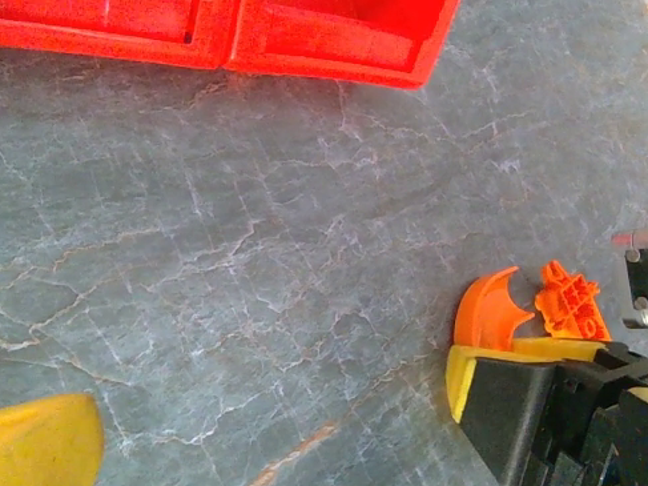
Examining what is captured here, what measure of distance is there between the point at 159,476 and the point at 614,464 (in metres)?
0.164

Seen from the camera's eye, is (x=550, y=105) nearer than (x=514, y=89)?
No

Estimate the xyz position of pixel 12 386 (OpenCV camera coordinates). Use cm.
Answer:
(-10.0, 4.6, 17.4)

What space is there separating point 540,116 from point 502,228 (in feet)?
0.408

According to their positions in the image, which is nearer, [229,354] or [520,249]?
[229,354]

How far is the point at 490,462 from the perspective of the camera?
0.770 feet

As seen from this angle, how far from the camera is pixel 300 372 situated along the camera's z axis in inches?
9.14

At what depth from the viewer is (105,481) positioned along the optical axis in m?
0.182

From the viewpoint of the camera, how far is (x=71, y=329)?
0.187m

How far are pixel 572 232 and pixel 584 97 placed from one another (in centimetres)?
15.0

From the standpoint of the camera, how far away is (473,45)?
1.230ft

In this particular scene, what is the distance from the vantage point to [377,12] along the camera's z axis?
29.1cm

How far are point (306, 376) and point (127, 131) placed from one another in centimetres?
12.8

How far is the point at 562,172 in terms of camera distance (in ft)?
1.317

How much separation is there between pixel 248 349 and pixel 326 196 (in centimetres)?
8.7

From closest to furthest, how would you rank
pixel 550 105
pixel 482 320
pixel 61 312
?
pixel 61 312 < pixel 482 320 < pixel 550 105

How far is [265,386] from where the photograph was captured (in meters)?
0.222

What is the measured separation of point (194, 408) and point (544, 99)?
1.186 ft

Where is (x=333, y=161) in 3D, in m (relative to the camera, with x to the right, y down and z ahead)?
(0.005, -0.042, 0.272)

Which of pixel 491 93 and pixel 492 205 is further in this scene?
pixel 491 93

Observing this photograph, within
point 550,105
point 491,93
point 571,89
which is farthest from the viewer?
point 571,89

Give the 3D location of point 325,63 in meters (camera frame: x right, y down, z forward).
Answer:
(0.001, -0.083, 0.239)

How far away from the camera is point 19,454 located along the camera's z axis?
0.253ft
